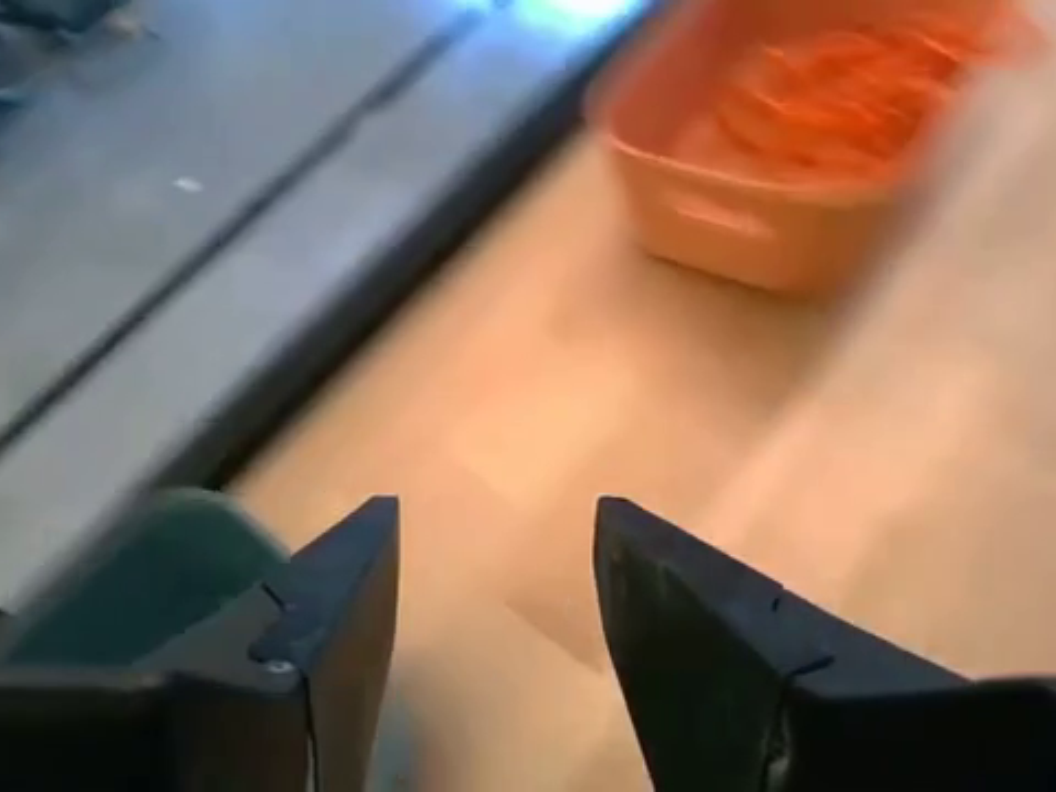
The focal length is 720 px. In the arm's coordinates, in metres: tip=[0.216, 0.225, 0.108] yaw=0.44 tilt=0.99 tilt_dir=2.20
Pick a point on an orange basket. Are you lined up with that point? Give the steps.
Orange basket: pixel (786, 238)
Where the gripper would land if it went straight down: (580, 687)
Error right in the image ≈ 0.081 m
Error up in the image ≈ 0.123 m
Image right, in the arm's axes = (cos(yaw), sin(yaw)) = (cos(0.44), sin(0.44)) = (0.905, 0.426)
Image up, in the arm's axes = (-sin(yaw), cos(yaw)) = (-0.426, 0.905)
Move = error right × image right + error up × image up = 0.081 × (0.905, 0.426) + 0.123 × (-0.426, 0.905) = (0.021, 0.146) m
New position = tip + move = (0.216, 0.225) + (0.021, 0.146) = (0.237, 0.371) m
Distance to move = √(0.021² + 0.146²) = 0.148 m
Lined up (within 0.02 m)? 0.148 ≥ 0.02, so no
